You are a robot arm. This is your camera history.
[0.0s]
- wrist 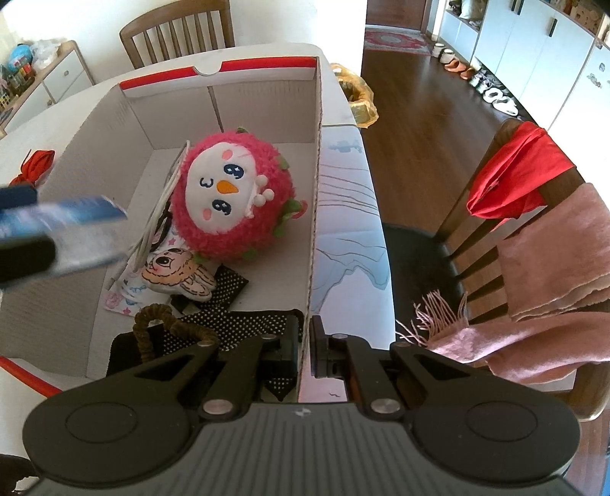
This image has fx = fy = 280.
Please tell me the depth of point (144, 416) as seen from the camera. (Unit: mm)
Looking through the camera, point (144, 416) is about 44 mm away.
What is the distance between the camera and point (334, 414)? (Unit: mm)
In camera coordinates, point (334, 414) has a depth of 52 mm.
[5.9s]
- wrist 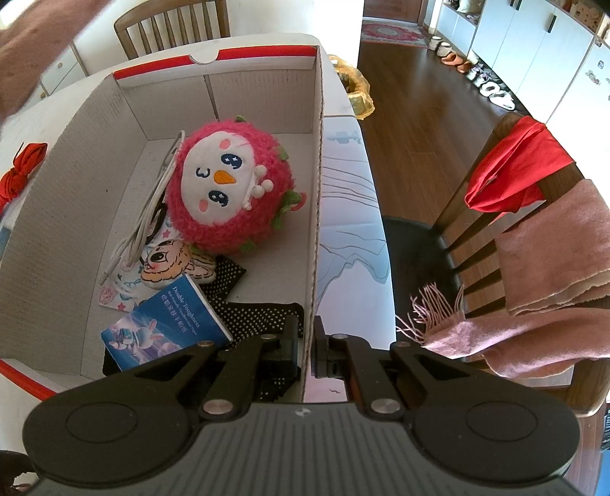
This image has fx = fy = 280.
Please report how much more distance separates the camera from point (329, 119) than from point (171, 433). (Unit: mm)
Point (329, 119) is more remote from the camera than point (171, 433) by 238 mm.
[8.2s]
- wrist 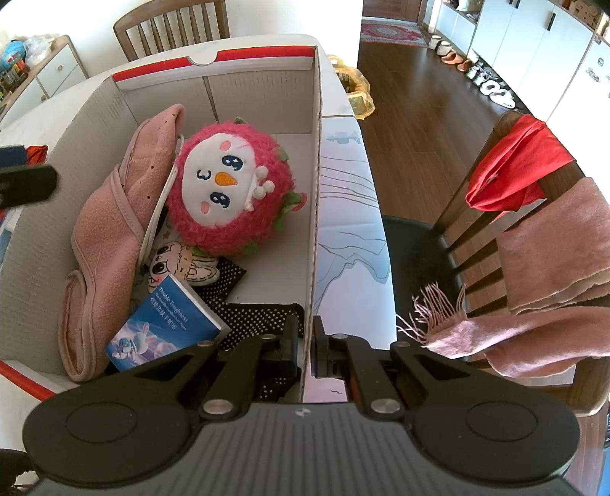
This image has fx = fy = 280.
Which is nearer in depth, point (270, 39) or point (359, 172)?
Of the two, point (270, 39) and point (359, 172), the one nearest the camera is point (359, 172).
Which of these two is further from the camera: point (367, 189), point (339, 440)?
Seen from the camera, of point (367, 189) and point (339, 440) the further one is point (367, 189).
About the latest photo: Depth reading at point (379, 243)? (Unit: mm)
From where the picture was taken, point (379, 243) is about 218 mm away.
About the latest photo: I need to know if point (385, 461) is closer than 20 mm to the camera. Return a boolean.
False
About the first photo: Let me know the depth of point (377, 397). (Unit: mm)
Relative to the camera, point (377, 397) sits at a depth of 57 mm.
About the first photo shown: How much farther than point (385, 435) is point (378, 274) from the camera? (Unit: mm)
The distance from the camera to point (378, 274) exceeds that to point (385, 435) by 175 mm.
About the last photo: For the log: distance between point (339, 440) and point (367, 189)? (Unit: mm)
The straight-line distance between point (339, 440) and point (367, 189) is 223 mm.
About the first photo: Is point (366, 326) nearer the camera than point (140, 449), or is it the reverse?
Comparing point (366, 326) with point (140, 449), the nearer to the camera is point (140, 449).
